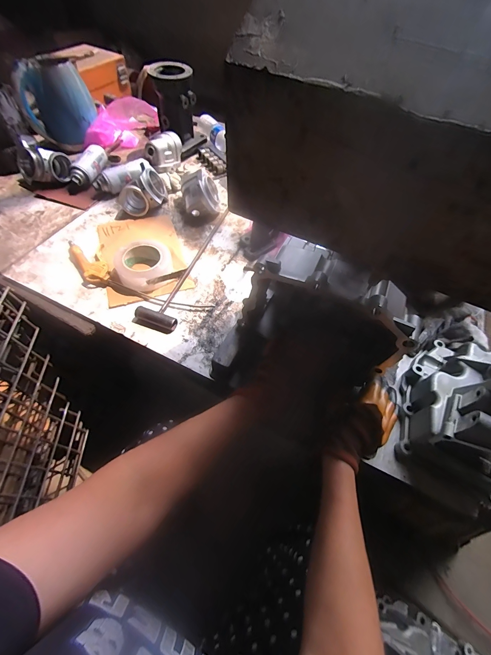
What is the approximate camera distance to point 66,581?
0.682 feet

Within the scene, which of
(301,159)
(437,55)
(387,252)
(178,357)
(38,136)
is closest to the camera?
(437,55)

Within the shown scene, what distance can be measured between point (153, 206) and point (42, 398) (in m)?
0.56

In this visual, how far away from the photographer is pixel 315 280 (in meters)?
0.36

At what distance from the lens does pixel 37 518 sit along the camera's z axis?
0.22m

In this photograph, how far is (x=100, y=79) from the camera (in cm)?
100.6

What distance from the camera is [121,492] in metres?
0.27

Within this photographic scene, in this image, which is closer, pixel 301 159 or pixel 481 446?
pixel 301 159

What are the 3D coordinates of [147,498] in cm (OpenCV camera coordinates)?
(-9.8, 17.1, 28.6)

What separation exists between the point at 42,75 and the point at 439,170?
113.8cm

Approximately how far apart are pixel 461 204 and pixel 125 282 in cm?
60.0

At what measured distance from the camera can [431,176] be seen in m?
0.17

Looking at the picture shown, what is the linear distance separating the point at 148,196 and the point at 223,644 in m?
0.90

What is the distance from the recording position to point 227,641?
428 mm

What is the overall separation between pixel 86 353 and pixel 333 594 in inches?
31.41

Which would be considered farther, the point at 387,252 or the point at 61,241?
the point at 61,241

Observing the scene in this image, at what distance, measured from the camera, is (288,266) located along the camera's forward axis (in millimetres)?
387

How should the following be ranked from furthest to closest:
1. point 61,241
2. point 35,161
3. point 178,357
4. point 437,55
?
point 35,161 → point 61,241 → point 178,357 → point 437,55

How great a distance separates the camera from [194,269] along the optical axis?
2.200ft

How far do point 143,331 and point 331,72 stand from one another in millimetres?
511

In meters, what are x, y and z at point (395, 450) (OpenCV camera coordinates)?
(0.251, 0.206, 0.477)

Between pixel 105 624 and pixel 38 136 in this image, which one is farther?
pixel 38 136

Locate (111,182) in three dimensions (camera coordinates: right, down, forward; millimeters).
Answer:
(-369, -399, 788)
